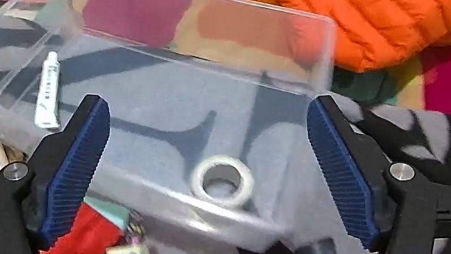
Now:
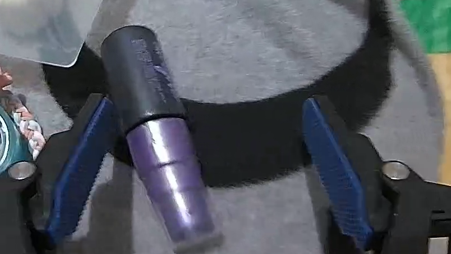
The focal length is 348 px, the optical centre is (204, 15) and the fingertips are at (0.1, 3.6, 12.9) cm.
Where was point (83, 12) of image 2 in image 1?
[265, 199]
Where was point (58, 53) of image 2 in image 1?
[252, 241]
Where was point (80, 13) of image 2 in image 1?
[263, 200]
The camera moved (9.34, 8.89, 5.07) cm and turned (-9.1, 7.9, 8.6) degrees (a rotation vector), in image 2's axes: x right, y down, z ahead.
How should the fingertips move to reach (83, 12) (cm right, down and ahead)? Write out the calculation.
Same point in image 1: (265, 199)
Lens distortion: too large to triangulate
Depth ~ 16.2 cm
Right of the camera ~ -5.9 cm
Down from the camera ~ -0.2 cm
From the fingertips = (right, down, depth) - fingertips = (-5.9, -0.2, 16.2) - (0.1, 3.6, 12.9) = (-6.0, -3.8, 3.3) cm
Would the fingertips close on that exact spot? no
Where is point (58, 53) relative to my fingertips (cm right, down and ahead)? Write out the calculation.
Same point in image 1: (252, 241)
Lens distortion: too large to triangulate
Depth ~ 15.3 cm
Right of the camera ~ -6.9 cm
Down from the camera ~ 1.8 cm
From the fingertips = (right, down, depth) - fingertips = (-6.9, 1.8, 15.3) - (0.1, 3.6, 12.9) = (-7.0, -1.8, 2.4) cm
Would the fingertips close on that exact spot? no
